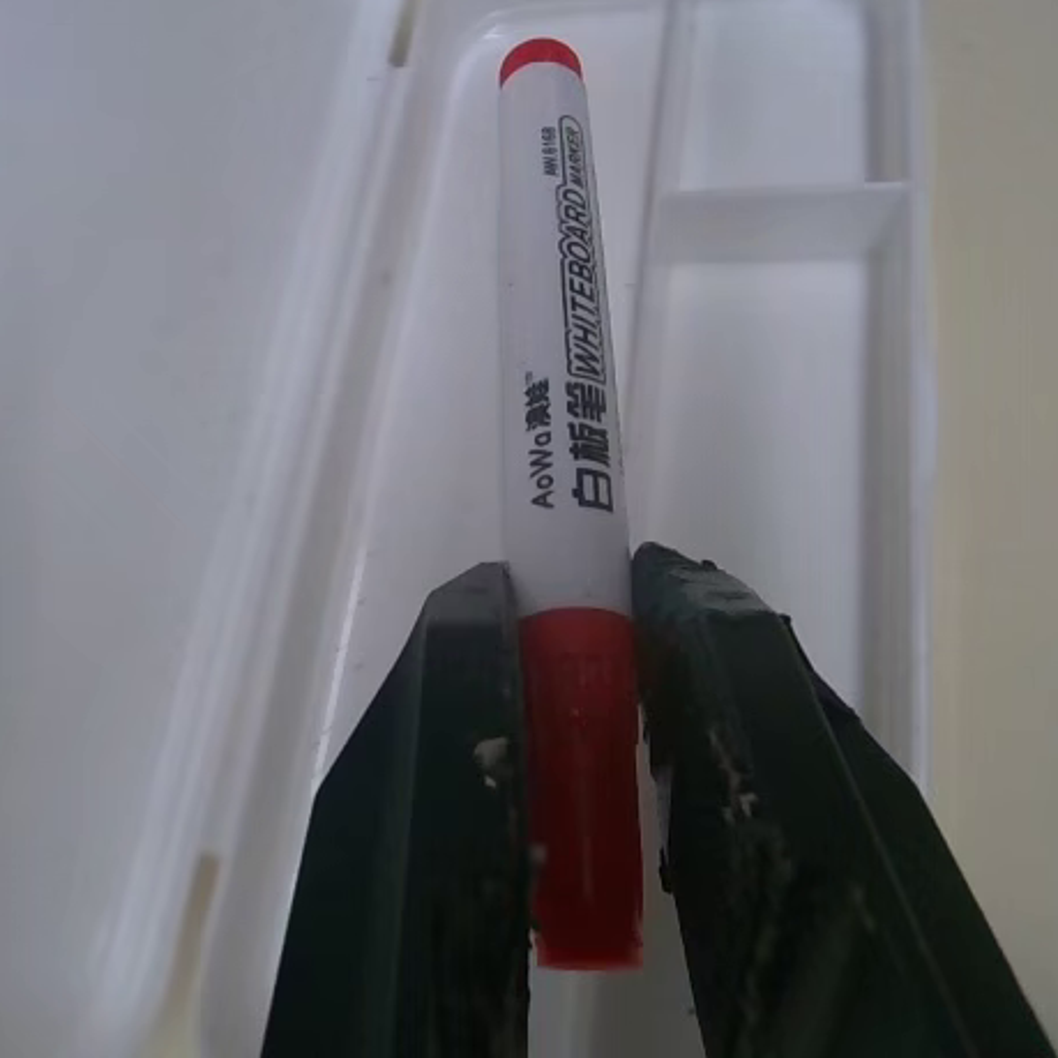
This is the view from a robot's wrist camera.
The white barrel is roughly 1.3 cm across.
